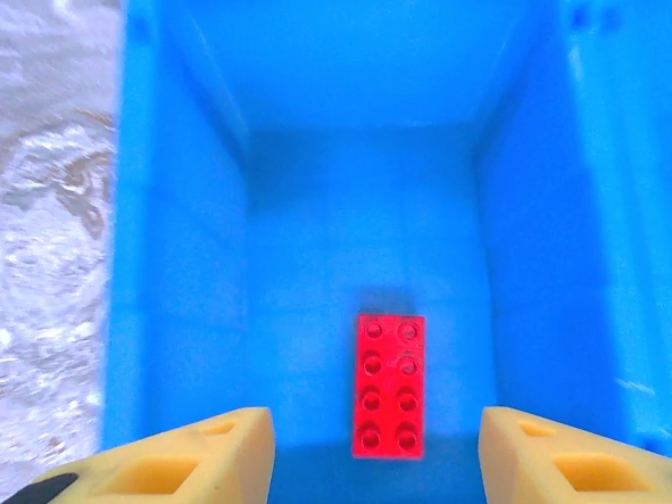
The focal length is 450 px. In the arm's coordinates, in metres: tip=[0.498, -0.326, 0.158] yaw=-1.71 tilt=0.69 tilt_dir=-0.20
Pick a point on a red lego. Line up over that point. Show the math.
Red lego: pixel (390, 386)
Going straight down, the gripper lands at: (364, 402)
Error right in the image ≈ 0.012 m
Error up in the image ≈ 0.007 m
Image right, in the arm's axes = (cos(yaw), sin(yaw)) = (cos(-1.71), sin(-1.71)) = (-0.139, -0.990)
Image up, in the arm's axes = (-sin(yaw), cos(yaw)) = (0.990, -0.139)
Move = error right × image right + error up × image up = 0.012 × (-0.139, -0.990) + 0.007 × (0.990, -0.139) = (0.005, -0.013) m
New position = tip + move = (0.498, -0.326) + (0.005, -0.013) = (0.503, -0.339) m
Length of the move = √(0.005² + (-0.013)²) = 0.014 m
Lined up to begin with (within 0.02 m)? 0.014 < 0.02, so yes
